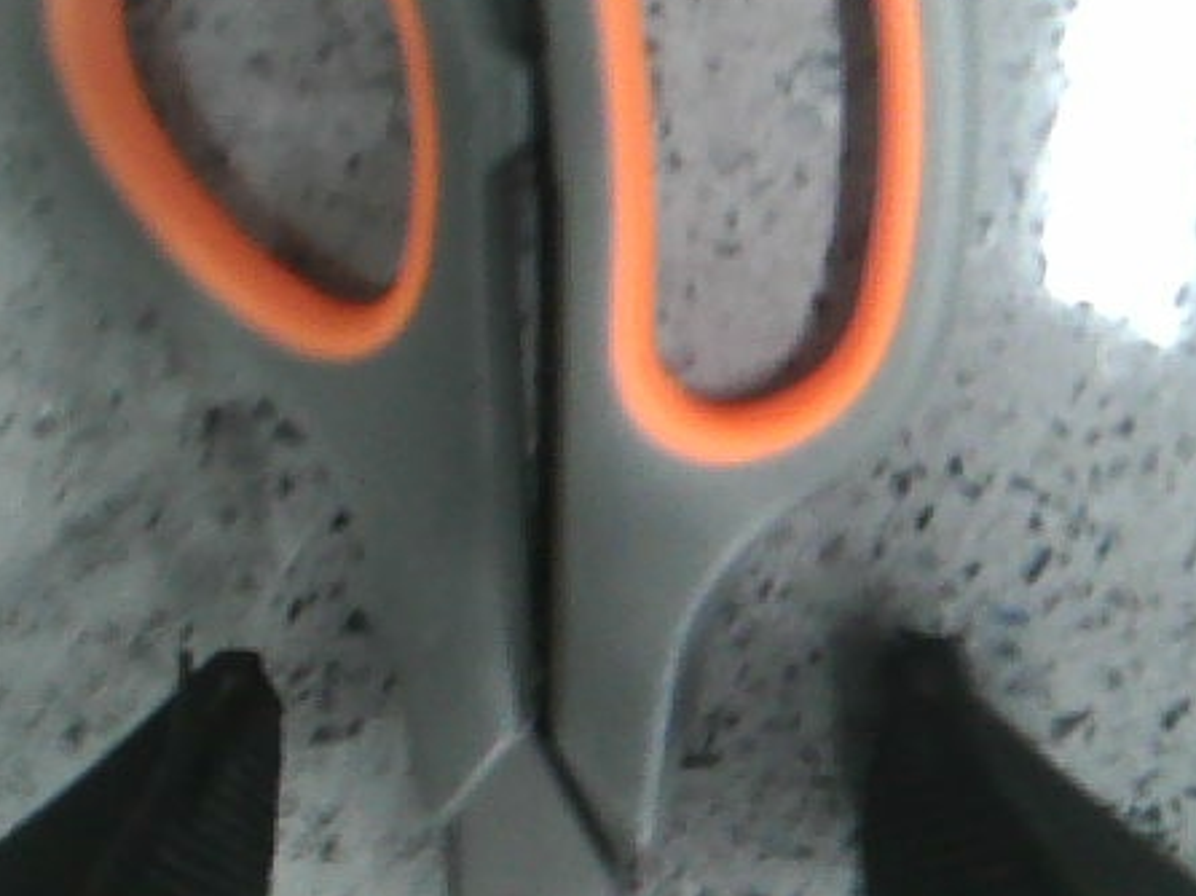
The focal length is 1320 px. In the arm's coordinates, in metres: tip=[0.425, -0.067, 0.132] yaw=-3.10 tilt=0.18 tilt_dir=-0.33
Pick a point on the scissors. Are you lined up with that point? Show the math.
Scissors: pixel (553, 540)
Going straight down, the gripper lands at: (582, 734)
Offset right in the image ≈ -0.004 m
Offset up in the image ≈ 0.017 m
Image right, in the arm's axes = (cos(yaw), sin(yaw)) = (cos(-3.10), sin(-3.10)) = (-0.999, -0.042)
Image up, in the arm's axes = (-sin(yaw), cos(yaw)) = (0.042, -0.999)
Move = offset right * image right + offset up * image up = -0.004 * (-0.999, -0.042) + 0.017 * (0.042, -0.999) = (0.005, -0.017) m
New position = tip + move = (0.425, -0.067) + (0.005, -0.017) = (0.430, -0.084) m
Length of the move = sqrt(0.005^2 + (-0.017)^2) = 0.018 m
Lined up (within 0.02 m)? 0.018 < 0.02, so yes
